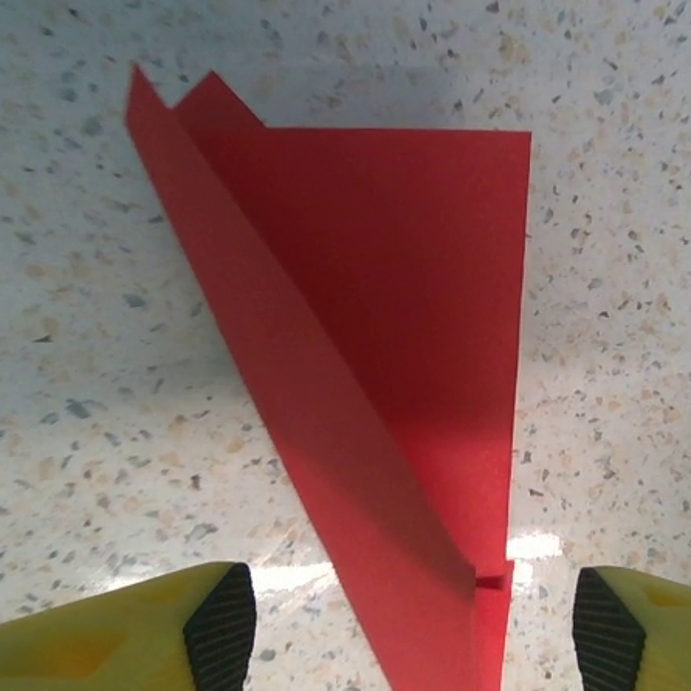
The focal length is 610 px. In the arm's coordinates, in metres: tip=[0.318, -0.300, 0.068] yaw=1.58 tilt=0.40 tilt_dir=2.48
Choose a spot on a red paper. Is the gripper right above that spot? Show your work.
Red paper: at (355, 254)
Going straight down, the gripper lands at: (365, 493)
Gap right in the image ≈ -0.002 m
Gap up in the image ≈ 0.052 m
Image right, in the arm's axes = (cos(yaw), sin(yaw)) = (cos(1.58), sin(1.58)) = (-0.009, 1.000)
Image up, in the arm's axes = (-sin(yaw), cos(yaw)) = (-1.000, -0.009)
Move = gap right × image right + gap up × image up = -0.002 × (-0.009, 1.000) + 0.052 × (-1.000, -0.009) = (-0.052, -0.002) m
Goal = tip + move = (0.318, -0.300) + (-0.052, -0.002) = (0.266, -0.302) m
Length of the move = √((-0.052)² + (-0.002)²) = 0.052 m
Lined up (within 0.02 m)? 0.052 ≥ 0.02, so no
